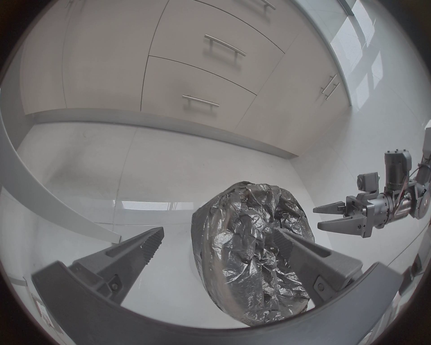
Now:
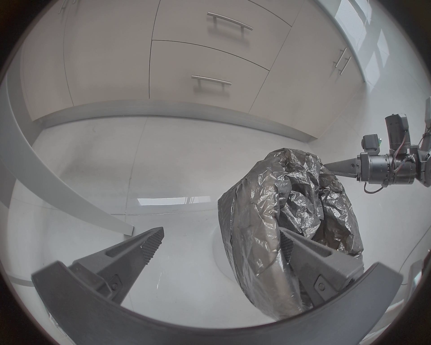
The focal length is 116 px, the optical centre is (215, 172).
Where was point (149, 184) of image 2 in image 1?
[136, 196]
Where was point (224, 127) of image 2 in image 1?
[209, 143]
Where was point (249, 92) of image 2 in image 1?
[235, 113]
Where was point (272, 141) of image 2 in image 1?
[254, 158]
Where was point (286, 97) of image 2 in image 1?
[270, 119]
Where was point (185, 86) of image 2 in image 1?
[176, 104]
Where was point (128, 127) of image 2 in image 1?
[118, 136]
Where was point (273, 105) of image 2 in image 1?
[257, 126]
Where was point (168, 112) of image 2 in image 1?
[158, 124]
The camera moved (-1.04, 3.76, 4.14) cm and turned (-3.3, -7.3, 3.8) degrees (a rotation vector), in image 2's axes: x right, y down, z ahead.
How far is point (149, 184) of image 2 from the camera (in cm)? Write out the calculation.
Same point in image 1: (136, 196)
Lens distortion: too large to triangulate
Depth ≈ 31.5 cm
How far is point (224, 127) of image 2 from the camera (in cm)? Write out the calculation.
Same point in image 1: (209, 143)
Lens distortion: small
Corrected for the turn = (209, 143) rotated by (3.3, 7.3, -3.8) degrees = (222, 136)
Parallax in y = 136 − 127 = 9 px, too small to triangulate
Depth ≈ 59.9 cm
